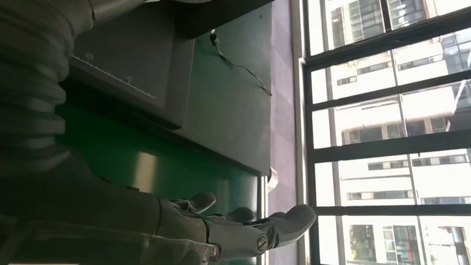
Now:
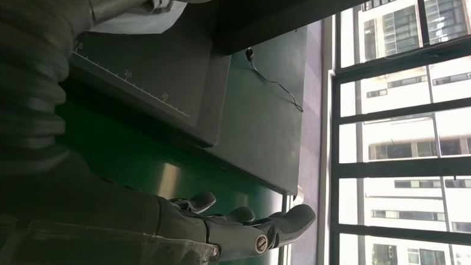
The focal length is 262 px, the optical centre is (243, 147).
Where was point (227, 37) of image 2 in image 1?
[188, 21]
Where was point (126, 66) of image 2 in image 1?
[87, 48]
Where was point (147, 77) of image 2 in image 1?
[109, 60]
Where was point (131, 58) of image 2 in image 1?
[91, 41]
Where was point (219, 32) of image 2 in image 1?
[180, 16]
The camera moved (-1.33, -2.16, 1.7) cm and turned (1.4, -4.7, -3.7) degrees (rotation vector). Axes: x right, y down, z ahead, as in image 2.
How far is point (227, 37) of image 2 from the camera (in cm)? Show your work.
In image 1: (188, 21)
Lens distortion: small
Corrected for the turn = (188, 21) rotated by (-1.4, 4.7, 3.7) degrees = (218, 28)
Parallax in x = 218 − 227 = -9 px, too small to triangulate
Depth ≈ 37.1 cm
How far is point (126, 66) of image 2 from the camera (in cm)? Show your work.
In image 1: (87, 48)
Lens distortion: small
Corrected for the turn = (87, 48) rotated by (-1.4, 4.7, 3.7) degrees = (122, 51)
Parallax in y = 51 − 66 = -15 px
Pixels from centre = 51 − 147 = -96 px
Depth = (focal length × move down − pixels from centre × move ahead) ÷ parallax = (262 × (-2.16) − (-96) × 1.7) ÷ (-15) = (-565.92 − (-163.2)) ÷ (-15) = -402.72 ÷ (-15) = 26.8 cm
